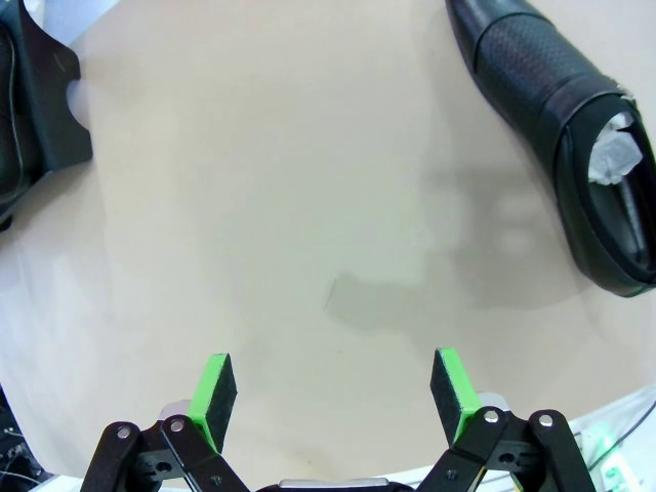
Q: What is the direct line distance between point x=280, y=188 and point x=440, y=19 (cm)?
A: 19.8
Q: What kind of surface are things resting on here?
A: They are resting on a smooth, plain beige surface.
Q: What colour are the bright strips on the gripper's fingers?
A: Bright green
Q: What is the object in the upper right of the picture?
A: It is a dark shoe with some crumpled pale stuffing inside its opening.
